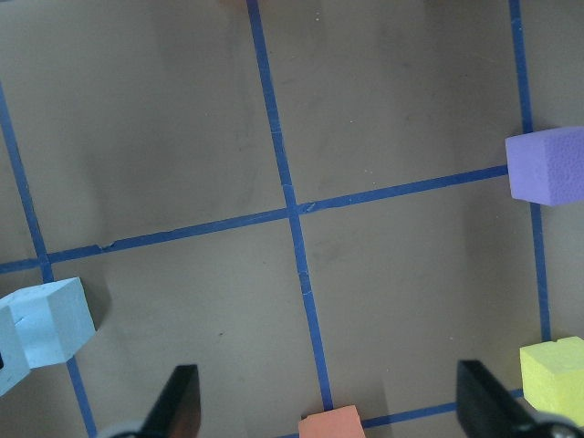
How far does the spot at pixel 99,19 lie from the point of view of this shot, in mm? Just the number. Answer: 379
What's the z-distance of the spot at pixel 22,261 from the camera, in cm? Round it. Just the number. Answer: 41
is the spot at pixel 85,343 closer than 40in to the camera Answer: yes
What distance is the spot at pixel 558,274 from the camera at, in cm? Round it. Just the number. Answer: 43
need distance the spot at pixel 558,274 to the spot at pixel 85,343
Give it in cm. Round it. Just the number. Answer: 48
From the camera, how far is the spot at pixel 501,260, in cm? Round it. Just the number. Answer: 43
